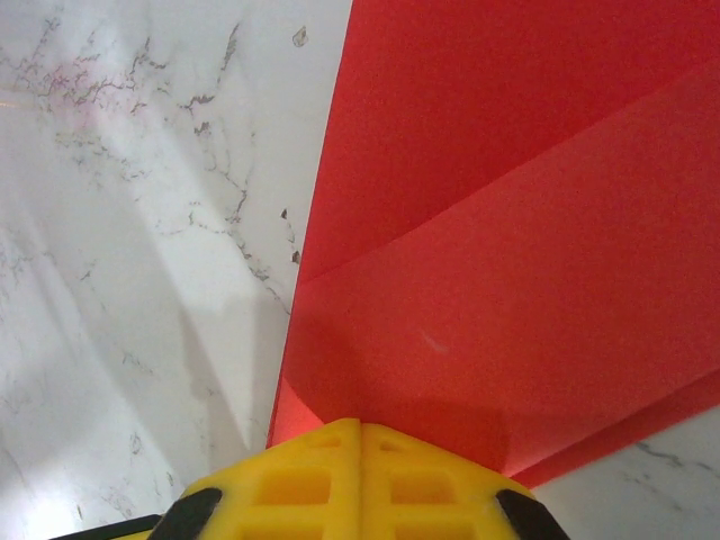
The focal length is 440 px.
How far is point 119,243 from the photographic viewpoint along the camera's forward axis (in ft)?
0.503

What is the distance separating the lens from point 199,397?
0.448ft

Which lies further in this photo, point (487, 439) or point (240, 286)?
point (240, 286)

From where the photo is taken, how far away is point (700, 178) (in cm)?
5.0

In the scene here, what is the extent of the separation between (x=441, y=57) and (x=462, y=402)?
0.055 meters

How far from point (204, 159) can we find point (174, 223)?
0.025 metres

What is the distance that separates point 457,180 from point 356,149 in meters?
0.022

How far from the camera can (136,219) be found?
0.468 ft

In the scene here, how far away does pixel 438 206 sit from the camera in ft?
0.236

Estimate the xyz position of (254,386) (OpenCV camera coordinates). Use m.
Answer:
(-0.028, 0.030, 0.117)

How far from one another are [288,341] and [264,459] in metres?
0.033

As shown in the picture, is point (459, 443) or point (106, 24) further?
point (106, 24)

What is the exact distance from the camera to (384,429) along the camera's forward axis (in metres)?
0.084

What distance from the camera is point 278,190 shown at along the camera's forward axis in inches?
3.85

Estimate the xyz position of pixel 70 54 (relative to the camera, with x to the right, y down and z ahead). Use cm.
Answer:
(-10.1, -7.6, 15.3)

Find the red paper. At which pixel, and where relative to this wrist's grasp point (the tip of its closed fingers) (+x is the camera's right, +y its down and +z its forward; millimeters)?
(506, 225), offset (21, -43, -28)

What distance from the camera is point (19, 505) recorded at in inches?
13.84

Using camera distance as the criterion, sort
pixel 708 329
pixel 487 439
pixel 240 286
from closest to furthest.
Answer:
pixel 708 329
pixel 487 439
pixel 240 286
